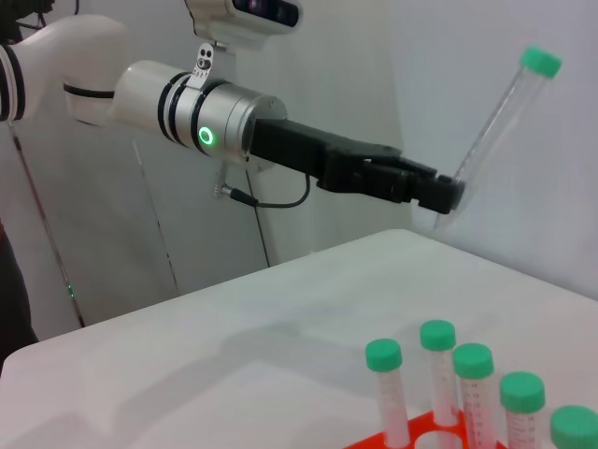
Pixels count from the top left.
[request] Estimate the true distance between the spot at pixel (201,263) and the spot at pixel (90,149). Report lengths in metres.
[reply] 0.58
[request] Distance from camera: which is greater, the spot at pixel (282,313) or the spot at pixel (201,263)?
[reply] spot at pixel (201,263)
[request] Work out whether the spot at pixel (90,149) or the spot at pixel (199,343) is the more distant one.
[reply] spot at pixel (90,149)
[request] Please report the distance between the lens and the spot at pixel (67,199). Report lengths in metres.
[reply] 2.04
